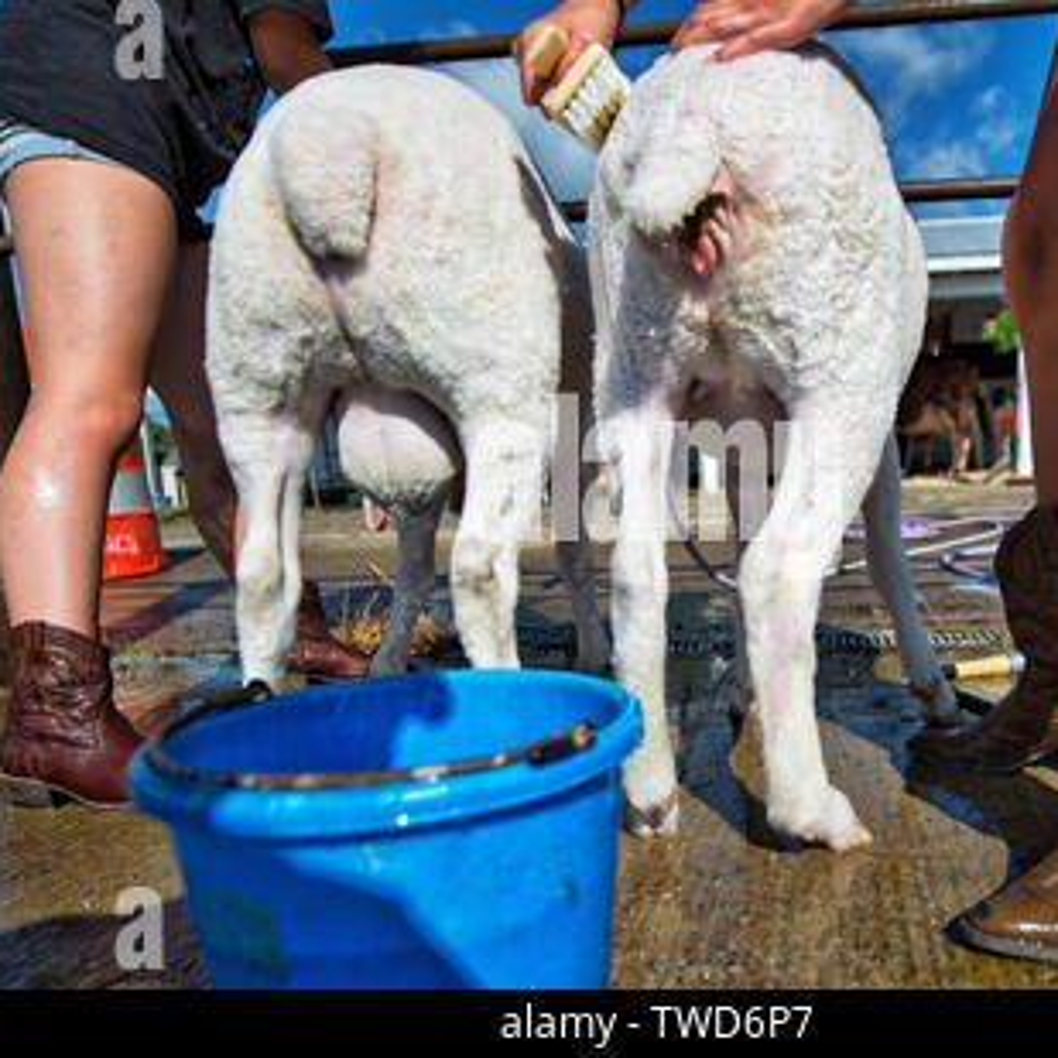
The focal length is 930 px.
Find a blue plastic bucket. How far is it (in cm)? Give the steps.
Pixel: (398, 833)
Edge pixels: (142, 809), (618, 823)
Span in the image = sqrt((618 - 142)^2 + (823 - 809)^2) = 476 px
Physical span ≈ 26.4 cm
Depth = focal length * physical span / span in the image = 930 * 26.4 / 476 = 51.6 cm
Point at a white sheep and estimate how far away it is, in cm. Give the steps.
Pixel: (754, 333)
Edge pixels: (748, 59), (775, 826)
Span in the image = sqrt((775 - 748)^2 + (826 - 59)^2) = 767 px
Physical span ≈ 62.6 cm
Depth = focal length * physical span / span in the image = 930 * 62.6 / 767 = 75.9 cm
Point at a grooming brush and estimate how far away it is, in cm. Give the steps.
Pixel: (580, 87)
Edge pixels: (546, 29), (607, 135)
Span in the image = sqrt((607 - 546)^2 + (135 - 29)^2) = 122 px
Physical span ≈ 11.2 cm
Depth = focal length * physical span / span in the image = 930 * 11.2 / 122 = 85.4 cm
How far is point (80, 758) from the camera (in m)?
0.935
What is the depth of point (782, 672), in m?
0.772
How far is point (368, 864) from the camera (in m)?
0.493
